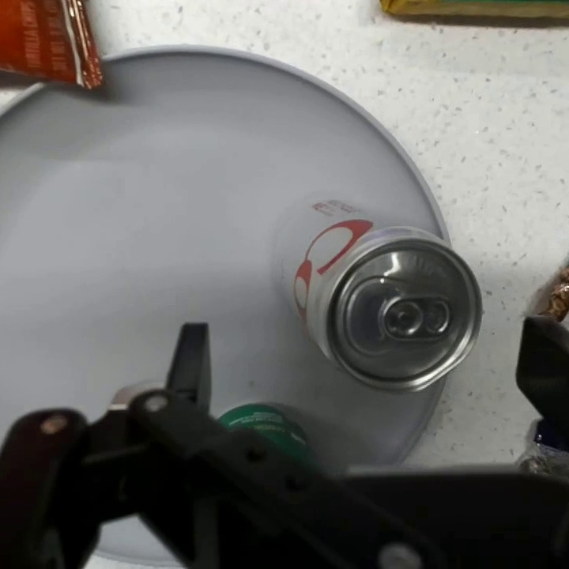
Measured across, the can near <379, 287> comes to 0.053 meters.
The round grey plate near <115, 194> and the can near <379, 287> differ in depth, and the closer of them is the can.
